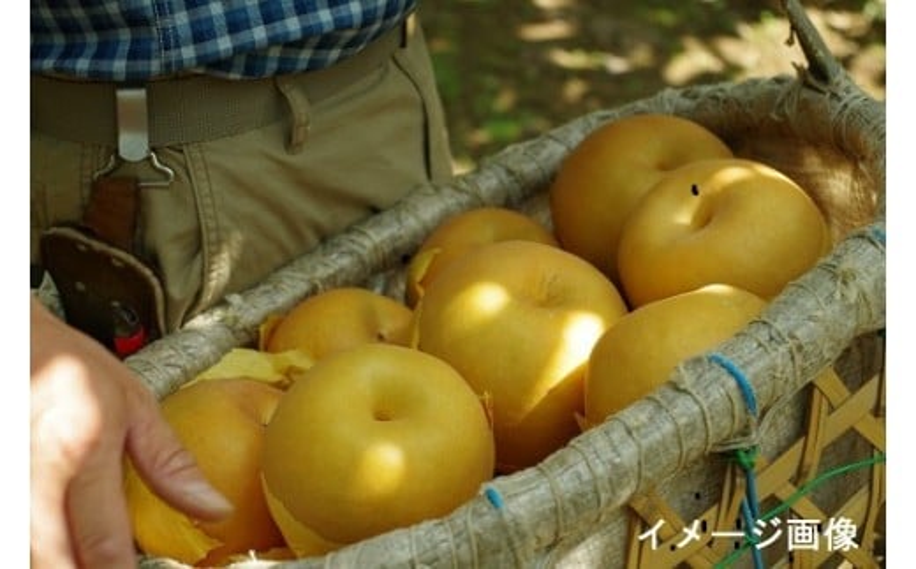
depth from camera for the pruning shears in holster
Answer in m. Leave out the unit.
1.81
Taking depth into account, what's the distance between the khaki pants at pixel (265, 182) and the pruning shears in holster at pixel (111, 247), in m? Leave out the unit.
0.13
